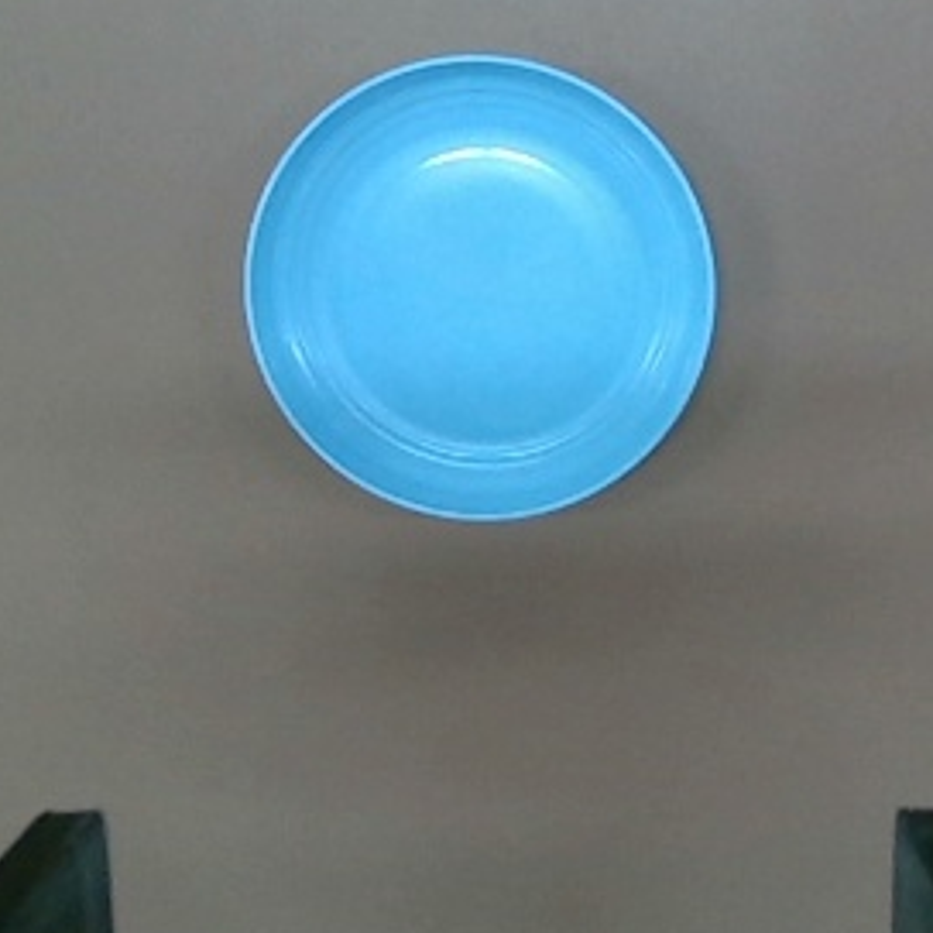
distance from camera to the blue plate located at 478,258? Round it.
57cm

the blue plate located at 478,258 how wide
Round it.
20cm

